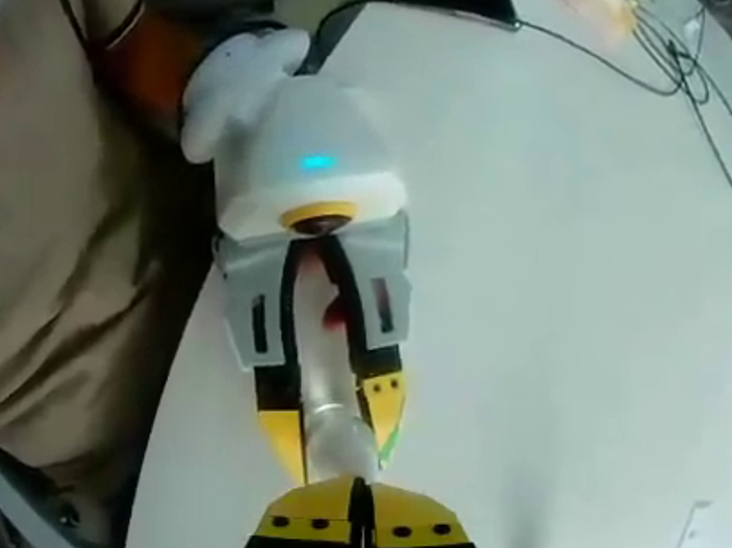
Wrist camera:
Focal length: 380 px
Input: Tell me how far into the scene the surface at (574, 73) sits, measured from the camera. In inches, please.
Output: 13.6
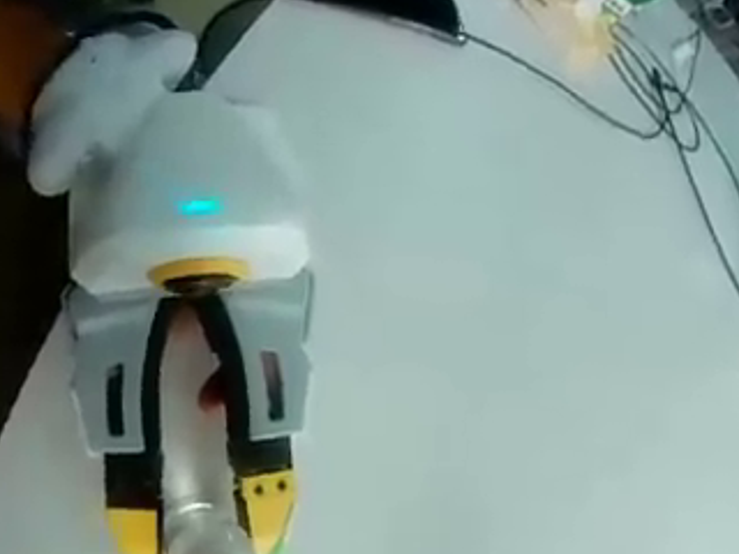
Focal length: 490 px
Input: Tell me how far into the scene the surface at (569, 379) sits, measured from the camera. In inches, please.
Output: 13.0
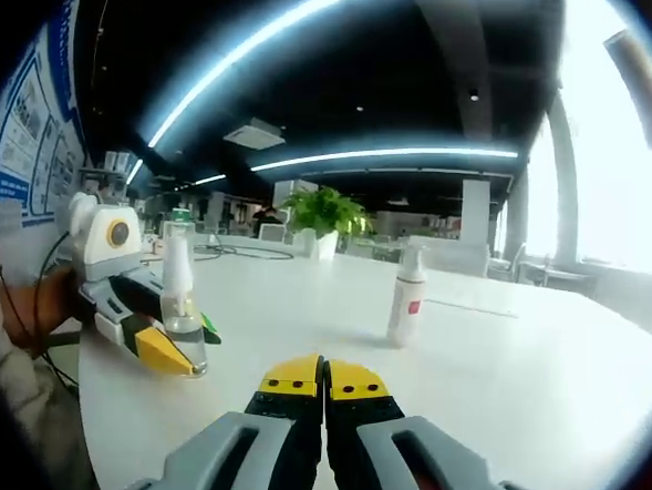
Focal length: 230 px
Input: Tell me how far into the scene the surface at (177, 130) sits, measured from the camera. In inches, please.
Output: 132.8
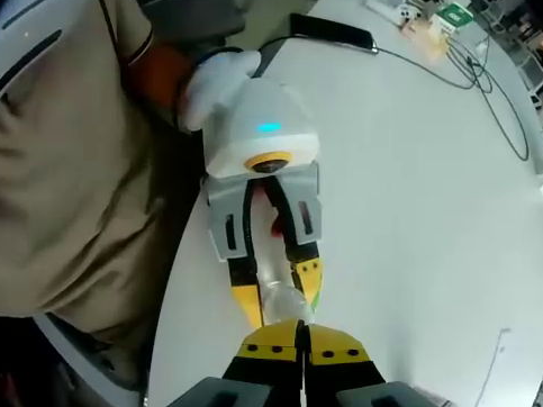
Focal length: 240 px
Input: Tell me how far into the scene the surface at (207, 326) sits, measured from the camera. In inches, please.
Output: 8.4
